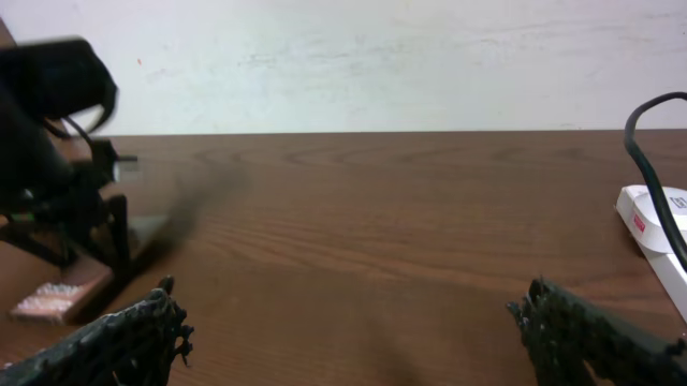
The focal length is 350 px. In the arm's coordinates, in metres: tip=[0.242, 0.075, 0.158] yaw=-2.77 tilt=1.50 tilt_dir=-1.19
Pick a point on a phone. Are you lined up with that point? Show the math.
Phone: at (64, 300)
Where the gripper would land if it went straight down: below the image
Offset right in the image ≈ -0.283 m
Offset up in the image ≈ 0.166 m
Image right, in the arm's axes = (cos(yaw), sin(yaw)) = (cos(-2.77), sin(-2.77)) = (-0.932, -0.363)
Image up, in the arm's axes = (-sin(yaw), cos(yaw)) = (0.363, -0.932)
Move = offset right × image right + offset up × image up = -0.283 × (-0.932, -0.363) + 0.166 × (0.363, -0.932) = (0.324, -0.052) m
Goal = tip + move = (0.242, 0.075) + (0.324, -0.052) = (0.566, 0.023) m
Distance to move = √(0.324² + (-0.052)²) = 0.328 m
Lined up (within 0.02 m)? 0.328 ≥ 0.02, so no
